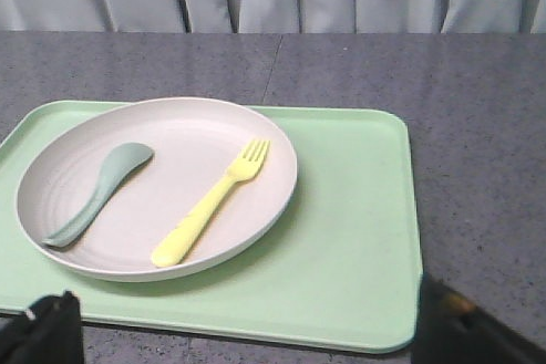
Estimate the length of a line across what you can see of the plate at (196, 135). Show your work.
Actual span: about 21.8 cm
Edges: (16, 215), (297, 164)
Span in pixels = sqrt((297 - 16)^2 + (215 - 164)^2) = 286 px
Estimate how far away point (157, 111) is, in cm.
52.5
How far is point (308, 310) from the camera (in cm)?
35.6
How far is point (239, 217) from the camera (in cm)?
43.2
